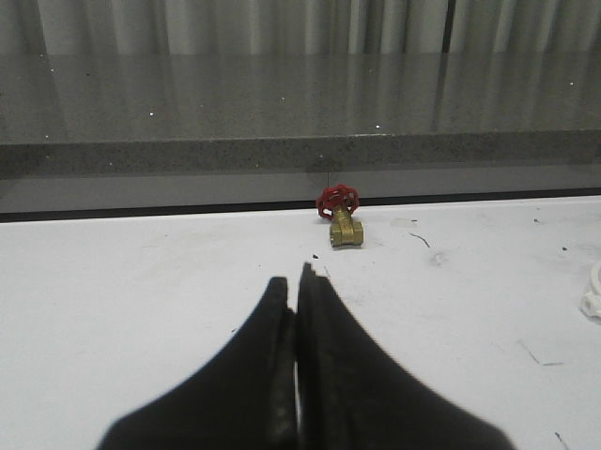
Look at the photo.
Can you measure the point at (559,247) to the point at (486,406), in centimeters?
25.8 centimeters
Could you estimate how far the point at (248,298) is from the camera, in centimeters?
42.2 centimeters
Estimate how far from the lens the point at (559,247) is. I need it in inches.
19.9 inches
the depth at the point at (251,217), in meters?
0.563 meters
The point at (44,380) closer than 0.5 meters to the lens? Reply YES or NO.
YES
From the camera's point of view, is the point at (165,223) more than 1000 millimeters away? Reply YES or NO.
NO
